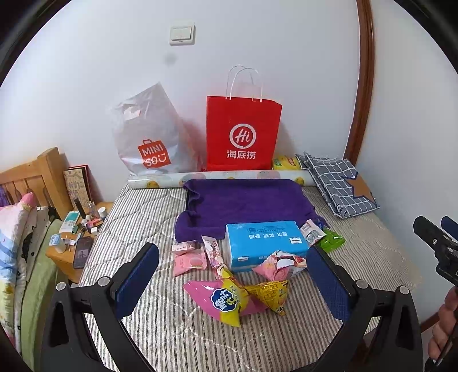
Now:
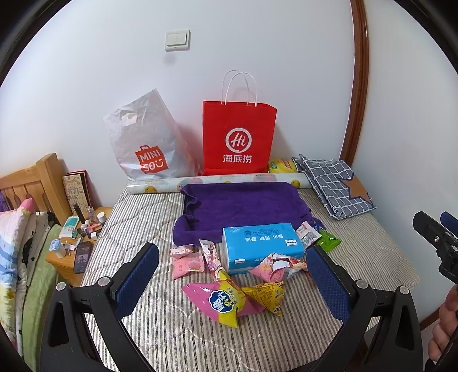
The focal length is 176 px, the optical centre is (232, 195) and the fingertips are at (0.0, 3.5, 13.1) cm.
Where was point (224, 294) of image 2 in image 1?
[227, 292]
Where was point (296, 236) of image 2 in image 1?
[300, 234]
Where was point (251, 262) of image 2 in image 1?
[254, 260]
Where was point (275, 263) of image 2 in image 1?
[279, 261]
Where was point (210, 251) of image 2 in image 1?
[213, 247]
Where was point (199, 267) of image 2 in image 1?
[201, 264]
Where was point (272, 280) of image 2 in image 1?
[276, 278]
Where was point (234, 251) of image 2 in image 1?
[237, 248]
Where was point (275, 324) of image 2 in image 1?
[277, 323]
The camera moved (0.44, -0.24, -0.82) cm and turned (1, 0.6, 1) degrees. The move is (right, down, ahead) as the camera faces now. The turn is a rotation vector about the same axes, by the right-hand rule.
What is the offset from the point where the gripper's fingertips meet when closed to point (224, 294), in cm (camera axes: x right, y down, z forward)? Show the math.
In image 1: (227, 292)
Lens distortion: too large to triangulate
Depth by eye: about 23.3 cm
Right of the camera: about -1.1 cm
Down from the camera: about 14.8 cm
From the fingertips = (right, down, depth) - fingertips = (-1.1, 14.8, 23.3) - (0.0, 3.5, 13.1) = (-1.1, 11.3, 10.2) cm
Between the fingers? no
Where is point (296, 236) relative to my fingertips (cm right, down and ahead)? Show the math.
In image 1: (300, 234)
Lens distortion: small
With the camera's turn undone = (300, 234) rotated by (-1, -0.6, -1) degrees = (299, 236)
Parallax in x = 299 - 296 = 3 px, too small to triangulate
Depth by eye: about 34.5 cm
Right of the camera: about 13.3 cm
Down from the camera: about 8.7 cm
From the fingertips = (right, down, depth) - fingertips = (13.3, 8.7, 34.5) - (0.0, 3.5, 13.1) = (13.3, 5.2, 21.4) cm
Between the fingers? no
